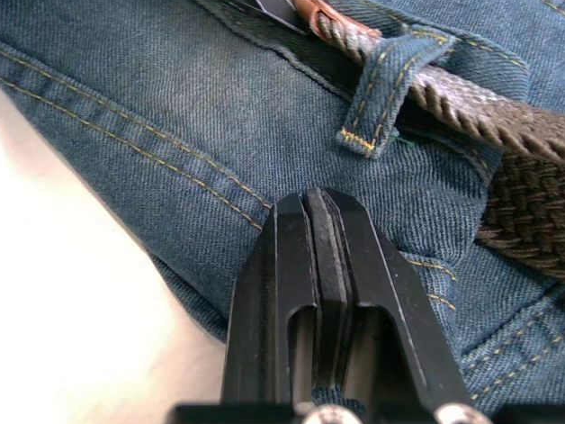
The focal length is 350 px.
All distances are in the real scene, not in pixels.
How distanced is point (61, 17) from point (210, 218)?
0.077m

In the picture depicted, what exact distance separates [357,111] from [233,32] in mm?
48

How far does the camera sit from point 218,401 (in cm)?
9.2

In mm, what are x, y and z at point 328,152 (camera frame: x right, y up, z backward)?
(13, 17, -101)

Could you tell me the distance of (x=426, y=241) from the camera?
0.089 meters

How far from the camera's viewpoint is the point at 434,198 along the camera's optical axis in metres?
0.093

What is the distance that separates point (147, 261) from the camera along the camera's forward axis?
10.5 centimetres

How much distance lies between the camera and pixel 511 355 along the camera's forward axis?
0.292 ft

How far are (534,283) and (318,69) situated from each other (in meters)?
0.086

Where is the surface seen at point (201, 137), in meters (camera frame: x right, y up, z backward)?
(-0.023, 0.021, -0.101)

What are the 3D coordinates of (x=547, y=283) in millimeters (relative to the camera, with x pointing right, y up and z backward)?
(72, -19, -95)

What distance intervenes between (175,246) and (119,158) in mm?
30

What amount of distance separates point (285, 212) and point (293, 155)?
0.103ft

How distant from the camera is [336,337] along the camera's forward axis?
61mm

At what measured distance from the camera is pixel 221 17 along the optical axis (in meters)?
0.110

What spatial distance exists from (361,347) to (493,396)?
0.049 meters

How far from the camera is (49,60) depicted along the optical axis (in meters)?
0.104

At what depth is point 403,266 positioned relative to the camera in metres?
0.067
